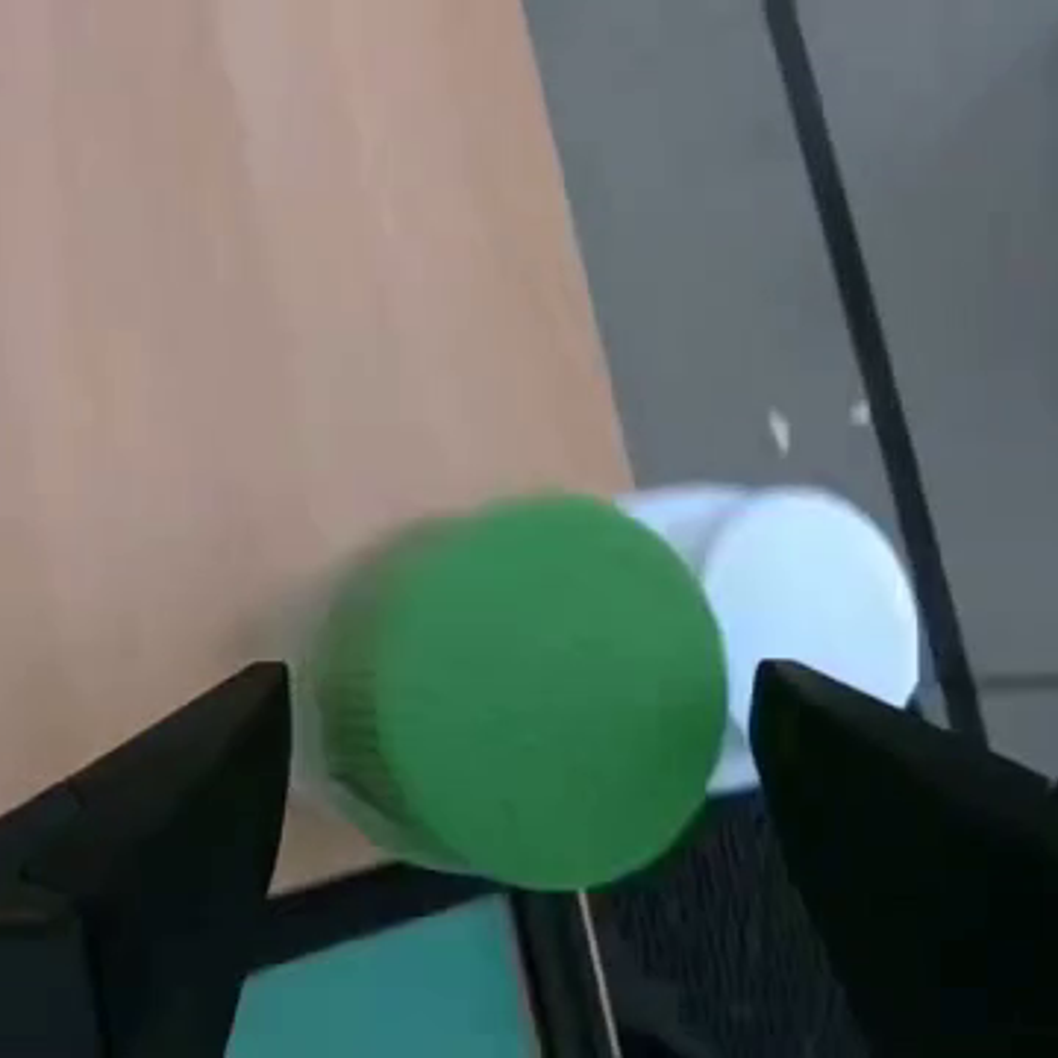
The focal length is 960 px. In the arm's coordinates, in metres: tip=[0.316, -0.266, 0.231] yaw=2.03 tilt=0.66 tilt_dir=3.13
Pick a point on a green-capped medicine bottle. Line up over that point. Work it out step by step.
Green-capped medicine bottle: at (518, 692)
Where the gripper would land: (517, 698)
Error right in the image ≈ -0.002 m
Error up in the image ≈ 0.000 m
Image right, in the arm's axes = (cos(yaw), sin(yaw)) = (cos(2.03), sin(2.03)) = (-0.443, 0.896)
Image up, in the arm's axes = (-sin(yaw), cos(yaw)) = (-0.896, -0.443)
Move = error right × image right + error up × image up = -0.002 × (-0.443, 0.896) + 0.000 × (-0.896, -0.443) = (0.001, -0.002) m
New position = tip + move = (0.316, -0.266) + (0.001, -0.002) = (0.317, -0.268) m
Length of the move = √(0.001² + (-0.002)²) = 0.002 m
Already lined up (within 0.02 m)? 0.002 < 0.02, so yes
